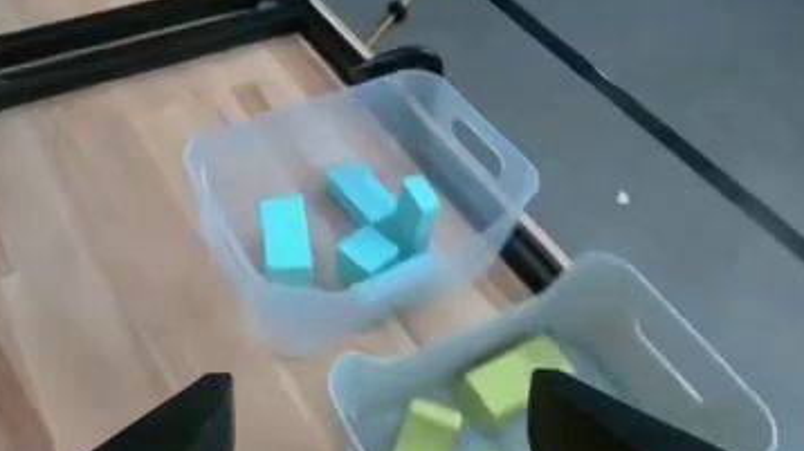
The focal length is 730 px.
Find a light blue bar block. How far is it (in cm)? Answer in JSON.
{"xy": [364, 250], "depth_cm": 47.1}
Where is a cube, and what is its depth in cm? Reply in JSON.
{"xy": [430, 429], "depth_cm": 40.0}
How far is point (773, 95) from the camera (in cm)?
218.1
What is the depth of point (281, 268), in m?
0.460
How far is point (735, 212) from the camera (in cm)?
182.8
